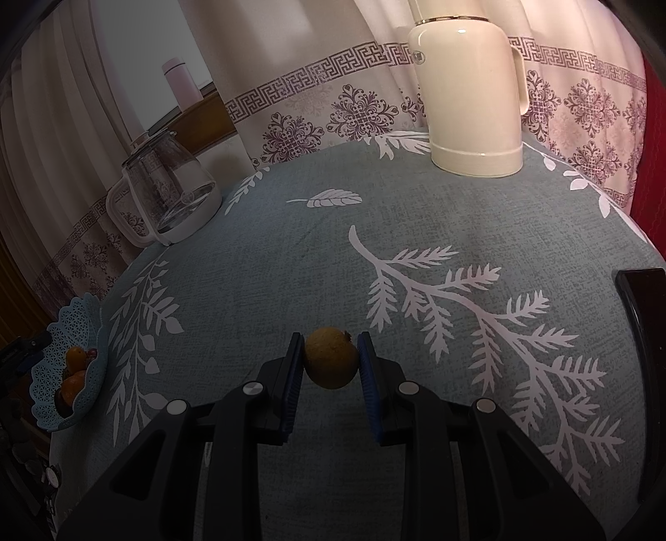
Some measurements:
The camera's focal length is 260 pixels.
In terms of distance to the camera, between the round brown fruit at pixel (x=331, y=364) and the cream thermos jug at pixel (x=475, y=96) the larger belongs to the cream thermos jug.
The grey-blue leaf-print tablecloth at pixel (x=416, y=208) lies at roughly 22.0 cm from the camera.
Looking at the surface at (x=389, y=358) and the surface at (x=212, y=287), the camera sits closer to the surface at (x=389, y=358).
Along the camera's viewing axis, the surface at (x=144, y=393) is 17.1 cm out.
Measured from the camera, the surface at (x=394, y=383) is 8.0 cm away.
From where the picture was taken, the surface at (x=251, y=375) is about 15.7 cm away.
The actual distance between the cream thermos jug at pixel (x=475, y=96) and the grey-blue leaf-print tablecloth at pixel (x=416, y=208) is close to 13.9 cm.
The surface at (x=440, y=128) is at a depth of 23.5 cm.
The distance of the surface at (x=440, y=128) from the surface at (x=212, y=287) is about 30.3 cm.
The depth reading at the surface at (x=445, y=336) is 13.0 cm.
